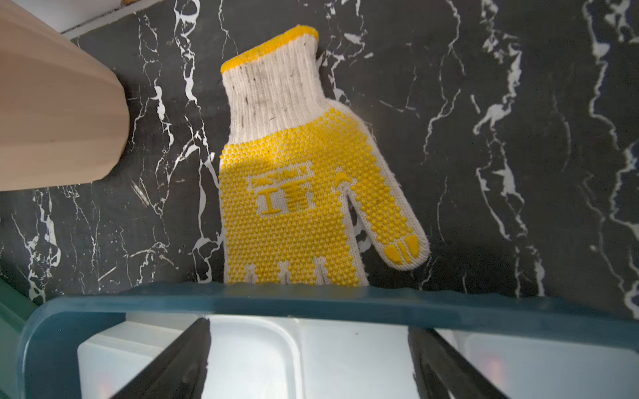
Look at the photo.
please estimate depth for the spot at <242, 230>
Answer in centimetres.
=> 16.6 cm
please estimate depth for the yellow dotted glove @ <300, 193>
Answer in centimetres.
=> 15.5 cm
please estimate depth for the spot at <120, 366>
Answer in centimetres.
=> 13.5 cm
please estimate depth for the spot at <453, 204>
Answer in centimetres.
=> 14.2 cm
please estimate depth for the spot at <298, 39>
Answer in centimetres.
=> 15.3 cm
